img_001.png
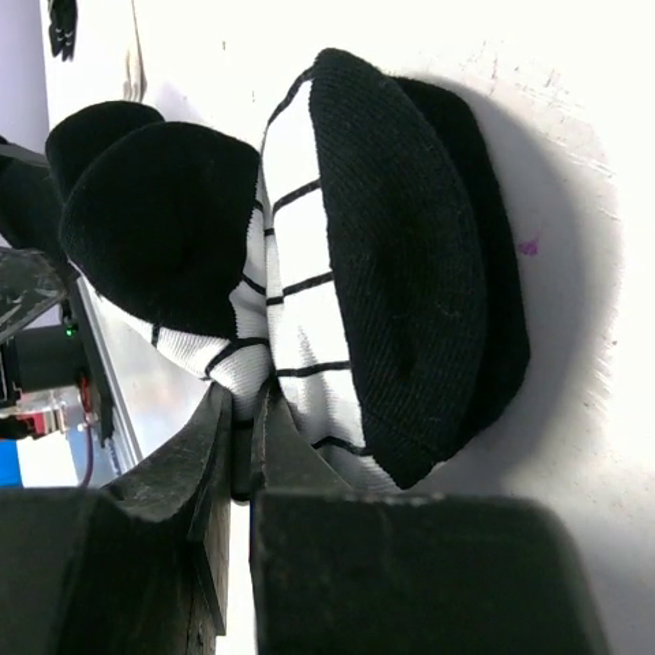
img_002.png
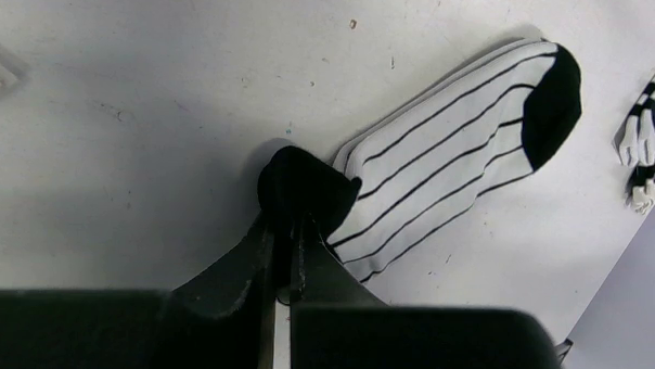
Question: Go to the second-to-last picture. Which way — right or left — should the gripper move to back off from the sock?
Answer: Right

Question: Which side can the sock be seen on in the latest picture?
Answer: Right

